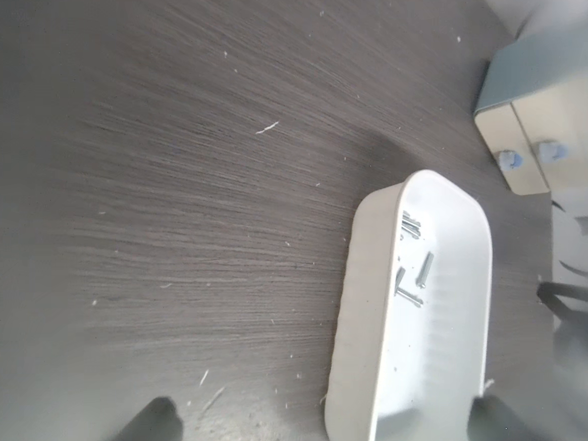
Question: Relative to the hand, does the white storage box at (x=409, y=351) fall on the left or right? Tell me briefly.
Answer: Compared with the jaws, the white storage box at (x=409, y=351) is off to the right.

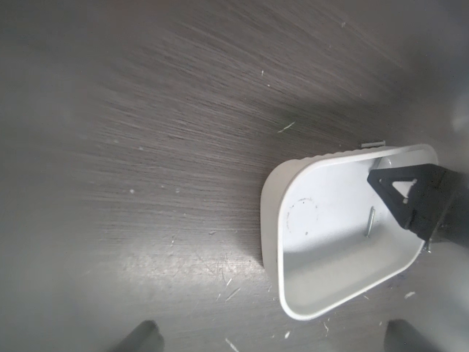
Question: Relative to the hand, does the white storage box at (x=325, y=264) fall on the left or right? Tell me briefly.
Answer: Compared with the jaws, the white storage box at (x=325, y=264) is off to the right.

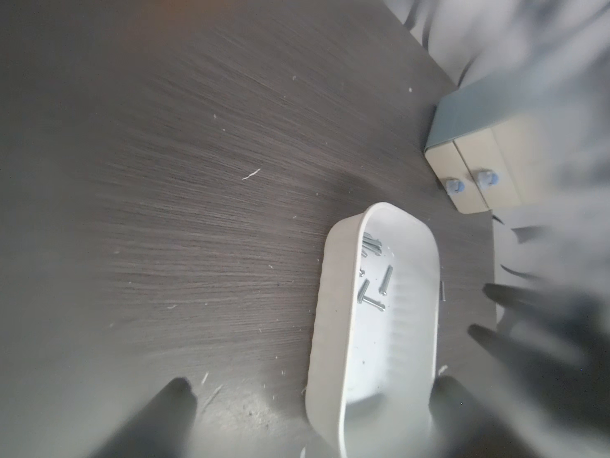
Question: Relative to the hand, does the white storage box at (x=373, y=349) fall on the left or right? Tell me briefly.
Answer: Compared with the jaws, the white storage box at (x=373, y=349) is off to the right.

